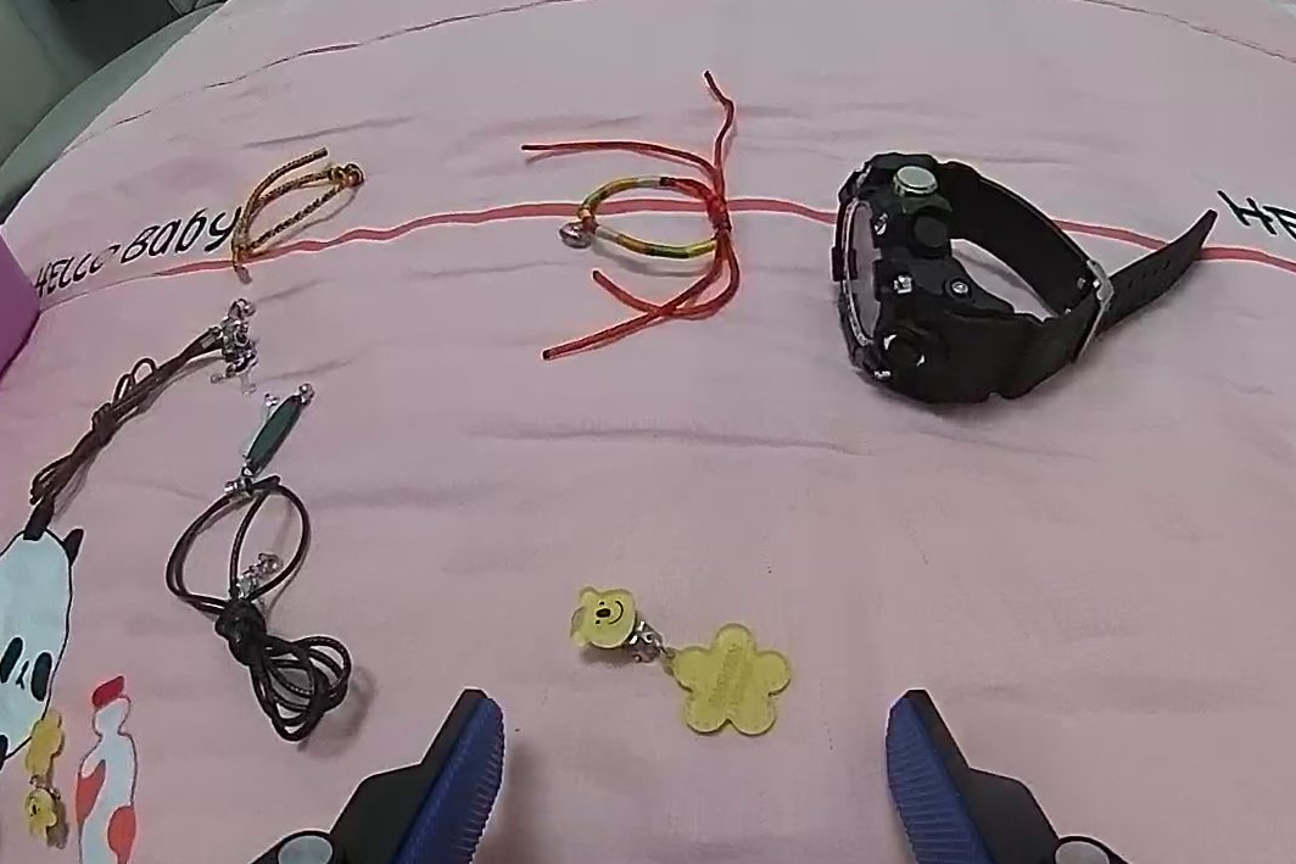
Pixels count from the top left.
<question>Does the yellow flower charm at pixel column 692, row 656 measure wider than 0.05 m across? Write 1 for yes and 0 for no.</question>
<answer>0</answer>
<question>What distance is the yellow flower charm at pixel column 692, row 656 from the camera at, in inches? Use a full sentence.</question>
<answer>The camera sees the yellow flower charm at pixel column 692, row 656 at a depth of 5.5 in.</answer>
